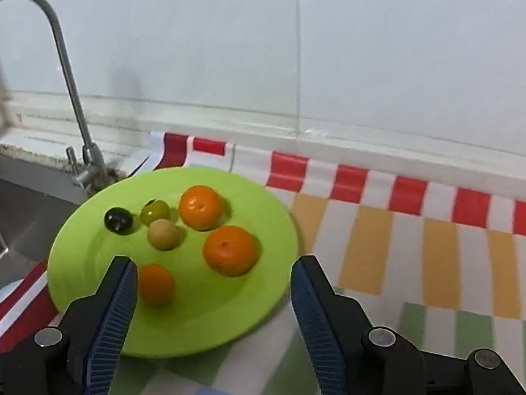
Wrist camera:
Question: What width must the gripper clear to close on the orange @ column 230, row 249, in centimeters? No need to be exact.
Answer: 4 centimeters.

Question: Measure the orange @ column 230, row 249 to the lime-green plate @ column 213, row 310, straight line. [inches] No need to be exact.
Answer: 2 inches.

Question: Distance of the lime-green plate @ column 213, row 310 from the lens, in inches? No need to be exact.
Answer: 11 inches.

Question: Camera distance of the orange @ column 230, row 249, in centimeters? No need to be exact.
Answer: 29 centimeters.

